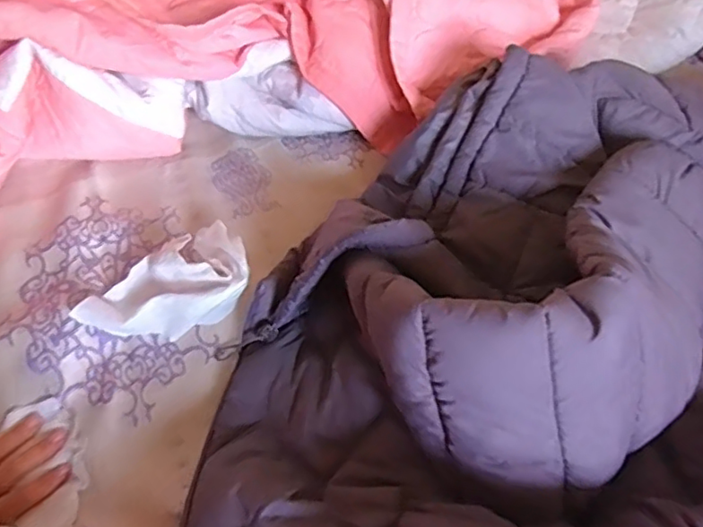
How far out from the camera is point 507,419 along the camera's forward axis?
377 mm

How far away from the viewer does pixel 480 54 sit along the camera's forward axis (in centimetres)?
66.4

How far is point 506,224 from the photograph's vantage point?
55.0cm

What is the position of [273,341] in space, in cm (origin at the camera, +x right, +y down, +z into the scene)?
(-6.9, 6.8, 53.4)

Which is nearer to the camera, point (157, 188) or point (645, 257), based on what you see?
point (645, 257)

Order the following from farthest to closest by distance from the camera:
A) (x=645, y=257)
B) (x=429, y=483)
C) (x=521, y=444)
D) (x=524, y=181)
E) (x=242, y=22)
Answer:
(x=242, y=22), (x=524, y=181), (x=645, y=257), (x=429, y=483), (x=521, y=444)

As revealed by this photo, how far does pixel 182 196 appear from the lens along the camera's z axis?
659 mm

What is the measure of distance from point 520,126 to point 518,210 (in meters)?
0.082

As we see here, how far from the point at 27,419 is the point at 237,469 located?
0.218 meters

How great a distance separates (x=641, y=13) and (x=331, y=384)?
62.8 cm

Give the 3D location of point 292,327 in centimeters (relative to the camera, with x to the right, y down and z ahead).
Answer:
(-5.4, 5.7, 55.4)

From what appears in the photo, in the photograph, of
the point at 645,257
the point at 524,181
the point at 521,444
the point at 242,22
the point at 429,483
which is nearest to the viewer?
the point at 521,444

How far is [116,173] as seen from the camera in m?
0.659

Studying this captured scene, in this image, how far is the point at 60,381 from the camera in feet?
1.765

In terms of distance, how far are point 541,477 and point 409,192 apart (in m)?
0.291

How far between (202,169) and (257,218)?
0.300 ft

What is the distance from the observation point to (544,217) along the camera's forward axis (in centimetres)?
54.6

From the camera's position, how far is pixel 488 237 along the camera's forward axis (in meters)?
0.551

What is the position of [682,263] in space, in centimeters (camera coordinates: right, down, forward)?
(27.6, -0.1, 52.3)

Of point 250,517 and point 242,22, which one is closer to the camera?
point 250,517

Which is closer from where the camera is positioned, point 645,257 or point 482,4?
point 645,257

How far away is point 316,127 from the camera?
0.684 meters

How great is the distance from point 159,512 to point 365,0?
0.544m
